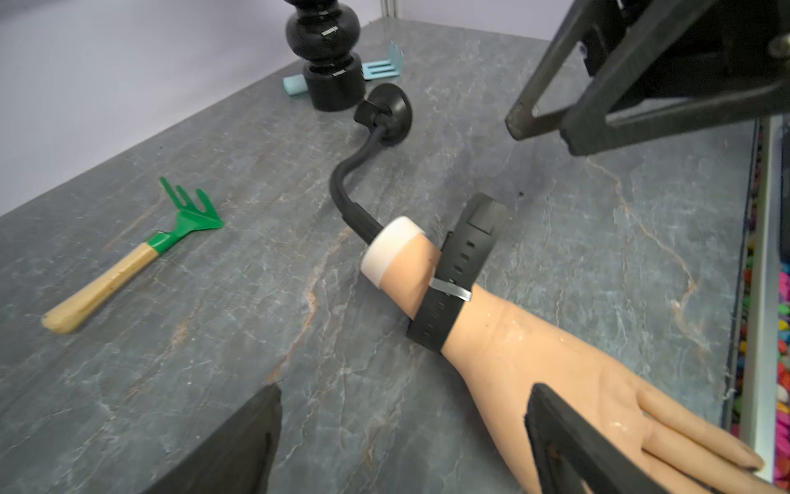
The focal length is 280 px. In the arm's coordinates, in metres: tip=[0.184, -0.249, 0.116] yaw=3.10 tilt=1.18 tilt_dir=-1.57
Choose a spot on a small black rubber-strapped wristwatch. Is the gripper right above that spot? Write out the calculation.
Small black rubber-strapped wristwatch: at (470, 241)
Going straight down, the gripper lands at: (415, 443)
Offset right in the picture ≈ 0.036 m
Offset up in the picture ≈ 0.070 m
Picture right, in the arm's axes = (cos(yaw), sin(yaw)) = (cos(3.10), sin(3.10)) = (-0.999, 0.042)
Picture up, in the arm's axes = (-sin(yaw), cos(yaw)) = (-0.042, -0.999)
Move = offset right × picture right + offset up × picture up = 0.036 × (-0.999, 0.042) + 0.070 × (-0.042, -0.999) = (-0.039, -0.068) m
Target = tip + move = (0.184, -0.249) + (-0.039, -0.068) = (0.145, -0.317) m
Length of the move = √((-0.039)² + (-0.068)²) = 0.078 m
Lined up (within 0.02 m)? 0.078 ≥ 0.02, so no
